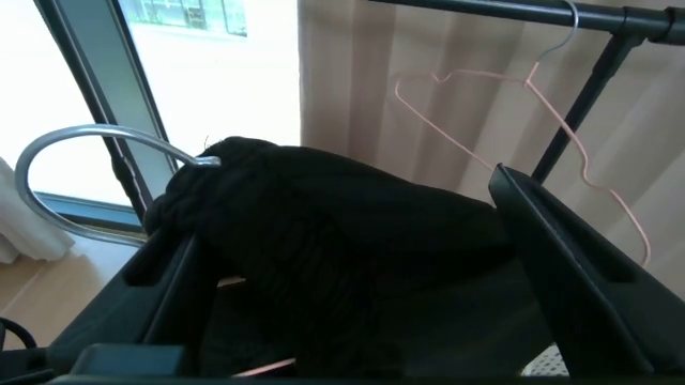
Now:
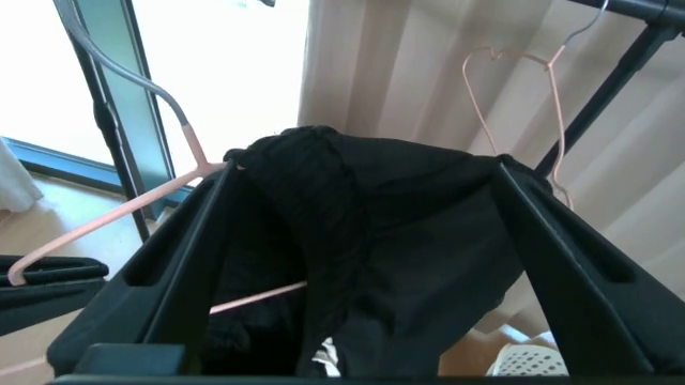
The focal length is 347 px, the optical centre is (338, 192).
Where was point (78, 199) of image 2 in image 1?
[106, 242]
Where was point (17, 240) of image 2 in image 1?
[54, 287]
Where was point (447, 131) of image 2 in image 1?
[447, 143]
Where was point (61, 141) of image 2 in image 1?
[86, 189]
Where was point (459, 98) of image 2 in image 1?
[454, 112]
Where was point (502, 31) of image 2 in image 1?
[485, 45]
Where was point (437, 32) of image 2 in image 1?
[423, 53]
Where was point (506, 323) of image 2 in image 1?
hidden
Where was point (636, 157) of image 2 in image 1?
[639, 149]
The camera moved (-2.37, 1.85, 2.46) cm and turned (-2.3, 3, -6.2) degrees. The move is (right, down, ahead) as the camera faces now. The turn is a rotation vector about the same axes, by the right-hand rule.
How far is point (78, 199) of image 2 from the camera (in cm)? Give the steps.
Match in image 1: (106, 242)
Lens distortion: small
Without the rotation = (106, 242) rotated by (2.3, -3, 6.2) degrees = (76, 202)
Shift in y = 202 - 199 = 3 px, too small to triangulate
Estimated depth: about 145.1 cm
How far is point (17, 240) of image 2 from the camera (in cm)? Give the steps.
Match in image 1: (54, 287)
Lens distortion: small
Without the rotation = (54, 287) rotated by (2.3, -3, 6.2) degrees = (17, 243)
Shift in y = 243 - 240 = 3 px, too small to triangulate
Estimated depth: about 127.7 cm
